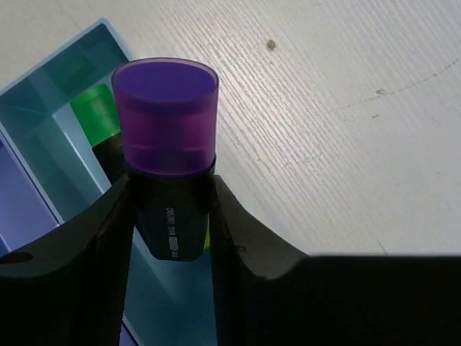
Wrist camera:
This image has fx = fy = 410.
- What's the distance from the claw tips to the purple cap located at <166, 118>?
A) 0.158 m B) 0.283 m C) 0.049 m D) 0.088 m
- C
